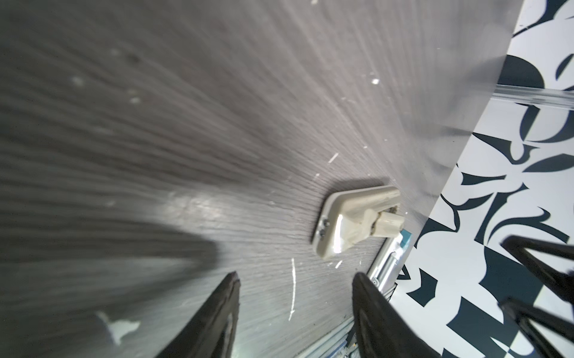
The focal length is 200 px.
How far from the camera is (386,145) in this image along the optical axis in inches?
7.59

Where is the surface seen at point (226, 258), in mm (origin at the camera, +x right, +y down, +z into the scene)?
(-35, 42, 103)

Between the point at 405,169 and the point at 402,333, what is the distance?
242mm

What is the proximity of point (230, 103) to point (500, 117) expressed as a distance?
0.96 metres

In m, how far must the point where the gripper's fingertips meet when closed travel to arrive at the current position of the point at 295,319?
0.13

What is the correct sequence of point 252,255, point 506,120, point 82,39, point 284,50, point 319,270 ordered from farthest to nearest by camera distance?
point 506,120 > point 319,270 > point 252,255 > point 284,50 > point 82,39

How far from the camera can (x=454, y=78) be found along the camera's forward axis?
0.897 feet

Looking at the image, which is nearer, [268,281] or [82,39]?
[82,39]

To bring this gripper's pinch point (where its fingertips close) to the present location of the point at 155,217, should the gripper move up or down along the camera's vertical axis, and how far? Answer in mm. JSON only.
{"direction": "up", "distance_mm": 35}

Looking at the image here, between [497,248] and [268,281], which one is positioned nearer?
[268,281]

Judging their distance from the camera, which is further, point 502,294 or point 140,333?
point 502,294

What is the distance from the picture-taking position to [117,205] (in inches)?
2.48

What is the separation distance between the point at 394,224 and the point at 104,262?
219 millimetres

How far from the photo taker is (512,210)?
2.004 feet

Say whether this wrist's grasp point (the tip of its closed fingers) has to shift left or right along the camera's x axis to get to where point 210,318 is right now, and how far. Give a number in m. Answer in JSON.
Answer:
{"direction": "left", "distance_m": 0.025}

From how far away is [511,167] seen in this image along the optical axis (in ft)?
2.09

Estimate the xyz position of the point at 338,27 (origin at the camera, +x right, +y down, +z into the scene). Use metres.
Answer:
(0.022, -0.066, 0.098)

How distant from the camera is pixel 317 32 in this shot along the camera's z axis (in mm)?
91

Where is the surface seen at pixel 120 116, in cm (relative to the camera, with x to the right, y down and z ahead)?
(-4.8, -1.4, 5.6)

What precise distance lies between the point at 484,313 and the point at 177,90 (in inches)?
35.38

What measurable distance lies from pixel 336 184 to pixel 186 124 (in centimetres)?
11.3

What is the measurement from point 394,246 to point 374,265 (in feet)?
0.15

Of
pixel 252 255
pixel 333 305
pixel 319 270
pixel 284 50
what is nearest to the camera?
pixel 284 50

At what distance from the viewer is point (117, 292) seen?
0.237 ft

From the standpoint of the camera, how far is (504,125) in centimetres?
67.3

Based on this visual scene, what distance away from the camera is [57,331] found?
0.211 feet

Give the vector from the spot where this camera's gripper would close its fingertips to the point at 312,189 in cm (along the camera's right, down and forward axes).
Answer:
(1.3, -3.9, 4.0)
